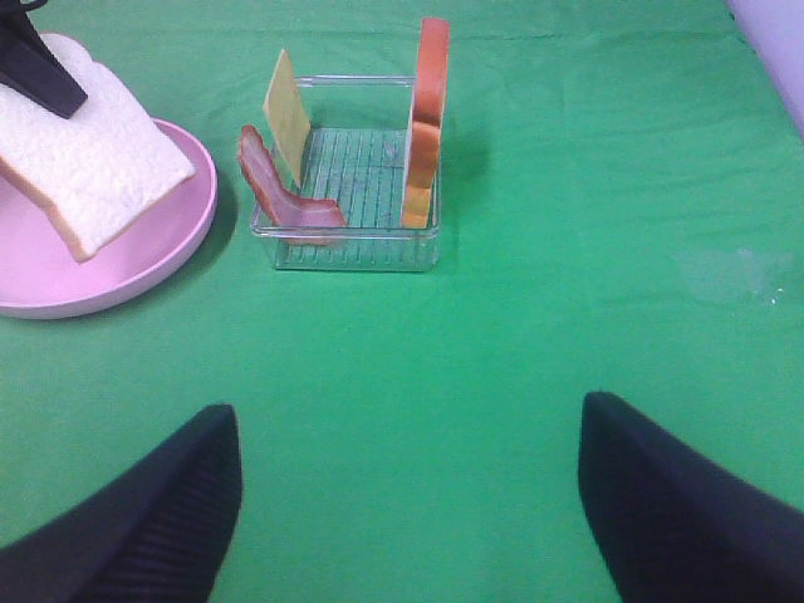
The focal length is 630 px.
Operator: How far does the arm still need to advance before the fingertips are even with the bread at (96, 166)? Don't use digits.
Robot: thirty-two centimetres
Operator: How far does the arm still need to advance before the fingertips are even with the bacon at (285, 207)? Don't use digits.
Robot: thirty-eight centimetres
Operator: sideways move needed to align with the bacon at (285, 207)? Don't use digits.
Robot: eight centimetres to the left
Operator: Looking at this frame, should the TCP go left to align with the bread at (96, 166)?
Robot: yes
